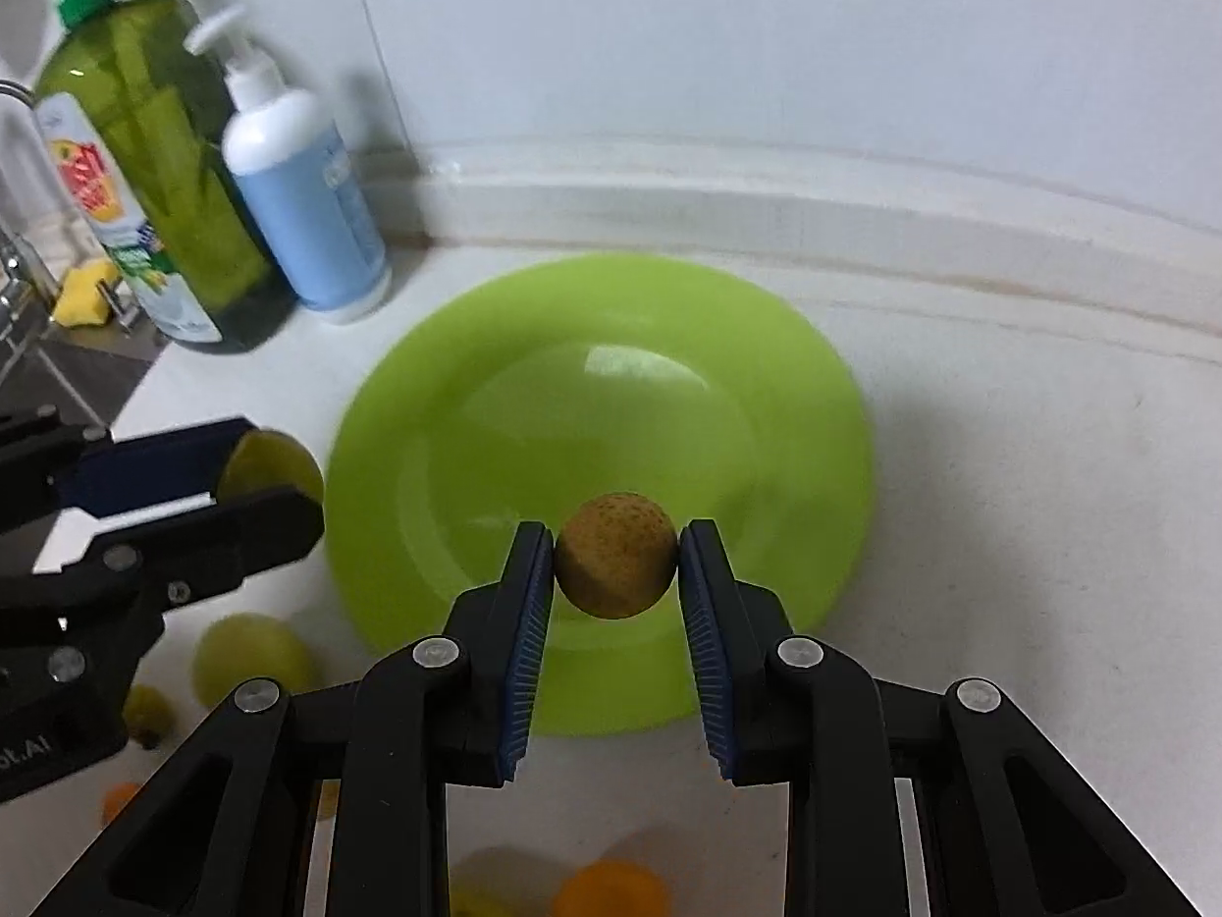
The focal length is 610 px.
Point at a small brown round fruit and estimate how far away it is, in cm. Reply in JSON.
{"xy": [616, 554], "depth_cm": 11.5}
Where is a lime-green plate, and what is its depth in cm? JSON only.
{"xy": [705, 328], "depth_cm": 27.1}
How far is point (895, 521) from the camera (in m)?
0.213
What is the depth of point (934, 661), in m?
0.175
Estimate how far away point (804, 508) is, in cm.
20.7
